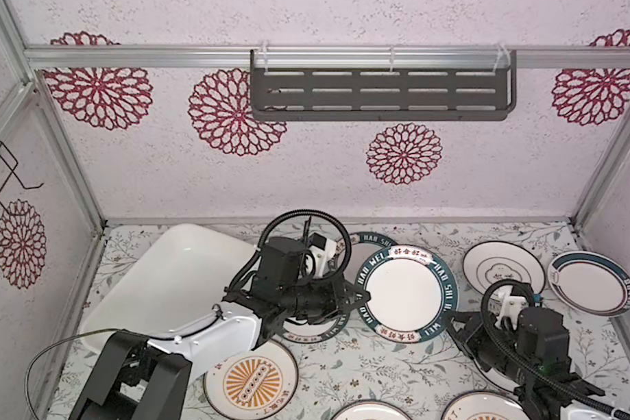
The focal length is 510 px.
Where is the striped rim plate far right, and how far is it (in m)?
(593, 284), 1.119 m
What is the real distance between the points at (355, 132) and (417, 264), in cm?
36.3
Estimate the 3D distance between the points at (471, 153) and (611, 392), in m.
0.571
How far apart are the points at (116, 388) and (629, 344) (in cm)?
102.6
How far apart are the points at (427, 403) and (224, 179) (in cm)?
66.9
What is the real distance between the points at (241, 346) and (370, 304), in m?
0.292
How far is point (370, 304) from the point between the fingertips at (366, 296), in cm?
1.9
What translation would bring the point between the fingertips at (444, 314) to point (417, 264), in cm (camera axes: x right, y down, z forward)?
-4.0, -8.5, 3.7
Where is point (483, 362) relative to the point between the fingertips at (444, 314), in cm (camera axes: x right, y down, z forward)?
4.0, 6.7, -8.5
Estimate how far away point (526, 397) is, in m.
0.671
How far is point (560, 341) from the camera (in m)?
0.661
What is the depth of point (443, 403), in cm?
94.3
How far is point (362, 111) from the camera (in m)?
0.961
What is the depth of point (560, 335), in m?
0.657
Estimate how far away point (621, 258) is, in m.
1.142
